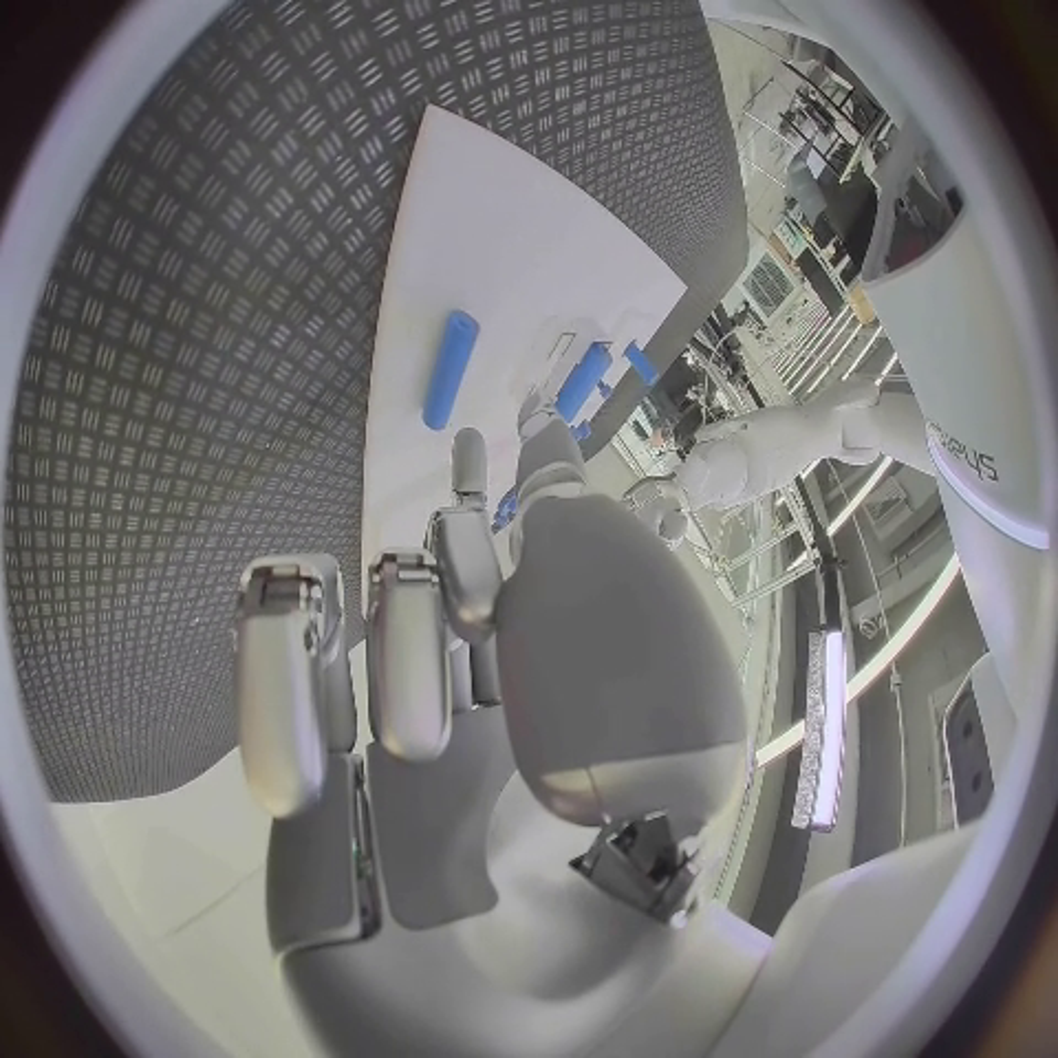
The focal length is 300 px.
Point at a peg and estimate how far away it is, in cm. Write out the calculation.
Position in the image: (452, 369)
Endpoints: (433, 428), (466, 313)
Span in pixels = √((466 - 433)² + (428 - 313)²) = 120 px
Actual span ≈ 5.0 cm
Depth = focal length · actual span / span in pixels = 300 · 5.0 / 120 = 12.5 cm
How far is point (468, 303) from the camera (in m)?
0.121
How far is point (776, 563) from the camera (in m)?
2.229
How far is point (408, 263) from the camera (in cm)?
8.7
